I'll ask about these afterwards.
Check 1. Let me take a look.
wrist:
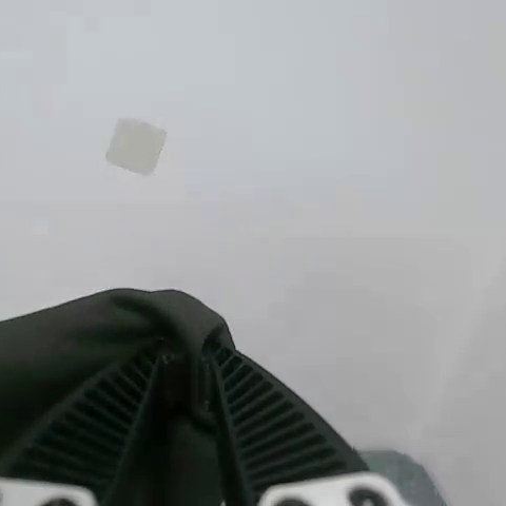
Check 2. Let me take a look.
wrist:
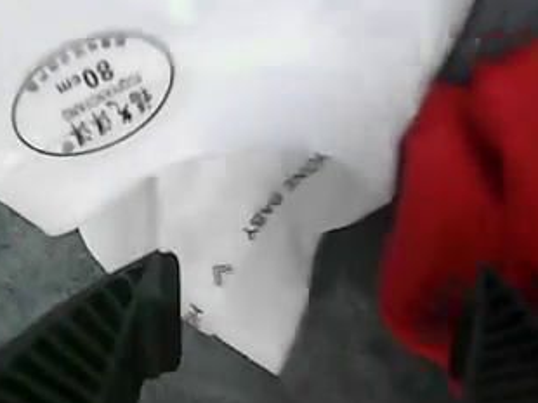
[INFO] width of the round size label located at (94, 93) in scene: 2.5 centimetres
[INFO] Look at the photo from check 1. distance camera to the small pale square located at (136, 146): 54.7 centimetres
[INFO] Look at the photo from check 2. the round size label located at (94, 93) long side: 3.9 centimetres
